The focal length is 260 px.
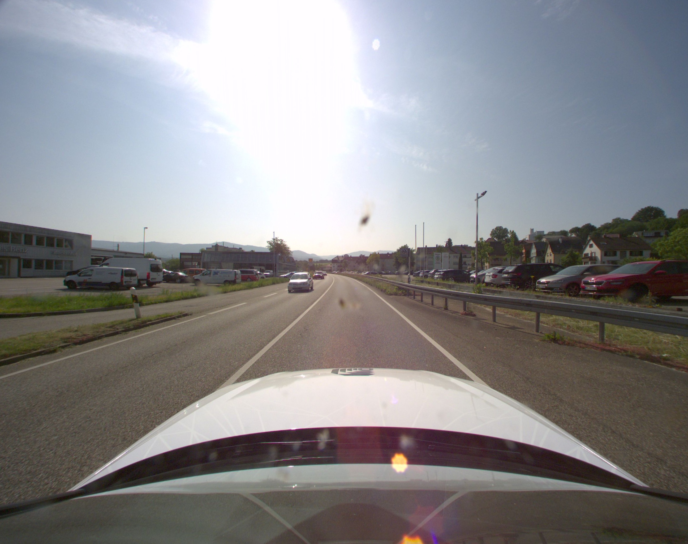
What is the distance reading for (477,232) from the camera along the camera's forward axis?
675 inches

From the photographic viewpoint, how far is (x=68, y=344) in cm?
552

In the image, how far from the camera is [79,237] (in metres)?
39.4

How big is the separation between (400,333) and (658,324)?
4.51 metres

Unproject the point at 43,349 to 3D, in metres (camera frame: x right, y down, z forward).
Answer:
(-6.02, 1.54, 5.07)

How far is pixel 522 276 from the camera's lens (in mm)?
15139

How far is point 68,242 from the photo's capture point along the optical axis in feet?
126

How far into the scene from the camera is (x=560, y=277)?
12015 millimetres

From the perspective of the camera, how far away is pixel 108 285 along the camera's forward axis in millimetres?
19995

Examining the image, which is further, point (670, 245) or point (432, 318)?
point (670, 245)

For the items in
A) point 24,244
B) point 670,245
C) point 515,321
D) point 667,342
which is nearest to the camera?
point 667,342

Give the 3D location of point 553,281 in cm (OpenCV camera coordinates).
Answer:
(954, 52, 1201)

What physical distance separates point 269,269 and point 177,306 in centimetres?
5908

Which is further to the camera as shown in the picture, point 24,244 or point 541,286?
point 24,244

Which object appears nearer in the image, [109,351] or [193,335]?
[109,351]

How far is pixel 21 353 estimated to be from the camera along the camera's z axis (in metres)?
4.81

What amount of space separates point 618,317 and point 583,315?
1.91ft

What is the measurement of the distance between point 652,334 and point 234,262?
245 ft

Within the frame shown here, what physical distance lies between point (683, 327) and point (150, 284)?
101 ft

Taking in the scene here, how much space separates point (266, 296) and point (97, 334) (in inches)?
456

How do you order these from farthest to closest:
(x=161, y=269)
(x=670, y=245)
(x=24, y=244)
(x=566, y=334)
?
(x=670, y=245), (x=24, y=244), (x=161, y=269), (x=566, y=334)

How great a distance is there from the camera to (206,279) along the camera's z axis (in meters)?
28.2

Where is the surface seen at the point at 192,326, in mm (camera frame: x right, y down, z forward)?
(-4714, 1669, 7752)
